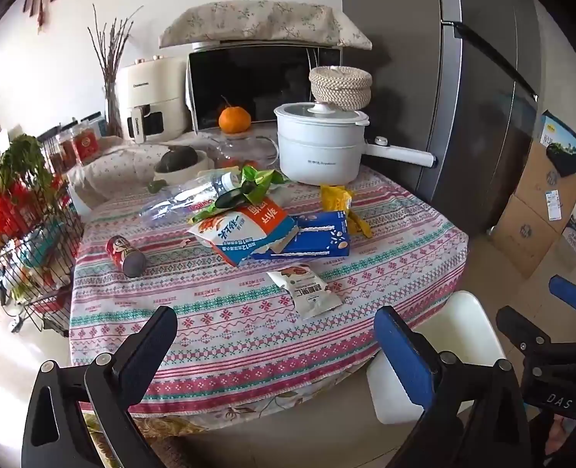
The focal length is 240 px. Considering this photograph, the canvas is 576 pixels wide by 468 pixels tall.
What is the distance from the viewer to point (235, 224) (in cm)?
34.0

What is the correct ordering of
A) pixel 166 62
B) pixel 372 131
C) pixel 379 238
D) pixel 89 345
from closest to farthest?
pixel 89 345, pixel 379 238, pixel 166 62, pixel 372 131

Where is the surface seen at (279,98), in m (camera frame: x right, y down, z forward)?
(-0.020, -0.392, 0.604)

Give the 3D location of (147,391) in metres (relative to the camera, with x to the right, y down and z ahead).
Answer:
(-0.165, 0.187, 0.196)

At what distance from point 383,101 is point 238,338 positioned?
2.646 ft

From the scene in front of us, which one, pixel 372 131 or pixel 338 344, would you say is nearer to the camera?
pixel 338 344

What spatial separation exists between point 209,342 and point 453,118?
2.266 feet

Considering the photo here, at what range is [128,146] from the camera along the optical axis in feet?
1.888

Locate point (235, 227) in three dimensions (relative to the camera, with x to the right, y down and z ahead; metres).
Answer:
(-0.077, -0.010, 0.339)

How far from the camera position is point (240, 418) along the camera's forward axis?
22.8cm

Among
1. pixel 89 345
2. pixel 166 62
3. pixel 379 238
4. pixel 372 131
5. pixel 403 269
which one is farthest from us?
pixel 372 131

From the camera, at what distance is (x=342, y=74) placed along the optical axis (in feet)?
1.570

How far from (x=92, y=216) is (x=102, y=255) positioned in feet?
0.631

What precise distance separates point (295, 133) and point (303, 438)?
678 millimetres

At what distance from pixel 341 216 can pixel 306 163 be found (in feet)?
0.603

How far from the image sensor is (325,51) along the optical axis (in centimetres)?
53.3

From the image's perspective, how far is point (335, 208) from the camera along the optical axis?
450 mm

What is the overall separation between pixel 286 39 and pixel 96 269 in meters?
0.715

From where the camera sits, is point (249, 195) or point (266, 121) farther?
point (266, 121)

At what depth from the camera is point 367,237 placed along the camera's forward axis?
423mm

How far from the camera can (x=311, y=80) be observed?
49.3cm

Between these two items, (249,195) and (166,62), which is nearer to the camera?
(249,195)

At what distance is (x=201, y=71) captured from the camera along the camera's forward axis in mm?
475
